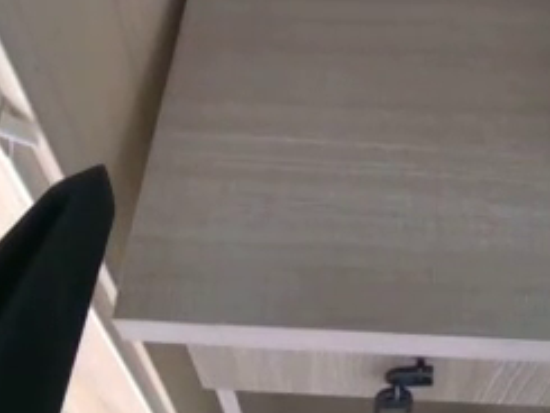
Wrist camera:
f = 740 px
Operator: quick q: pixel (x=140, y=133) farther from cam than pixel (x=10, y=3)?
Robot: Yes.
Operator: Say which is nearer to the lens: pixel (x=535, y=7) or pixel (x=182, y=259).
Robot: Pixel (x=182, y=259).
Operator: Give the depth of the counter at (x=367, y=135) relative to the camera. Report lengths in inches.
Robot: 18.7 inches.
Operator: need distance pixel (x=322, y=207) to the counter at (x=367, y=135)
Report lengths in inches.
Robot: 2.5 inches.
